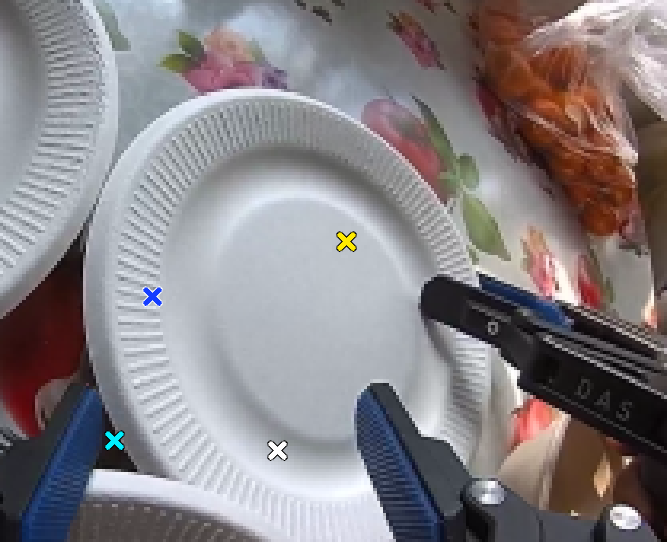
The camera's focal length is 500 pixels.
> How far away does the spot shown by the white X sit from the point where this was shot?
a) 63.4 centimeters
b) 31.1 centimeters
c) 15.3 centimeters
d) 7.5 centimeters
c)
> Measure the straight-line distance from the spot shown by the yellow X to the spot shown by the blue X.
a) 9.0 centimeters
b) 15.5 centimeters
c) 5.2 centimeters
a)
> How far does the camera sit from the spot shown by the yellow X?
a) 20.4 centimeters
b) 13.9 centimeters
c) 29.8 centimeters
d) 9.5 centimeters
a)
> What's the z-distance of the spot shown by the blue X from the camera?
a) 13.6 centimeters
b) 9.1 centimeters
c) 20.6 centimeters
a)
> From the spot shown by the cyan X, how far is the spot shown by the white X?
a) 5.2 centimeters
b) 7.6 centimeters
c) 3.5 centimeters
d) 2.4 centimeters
a)
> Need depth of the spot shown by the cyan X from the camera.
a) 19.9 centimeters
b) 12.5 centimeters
b)
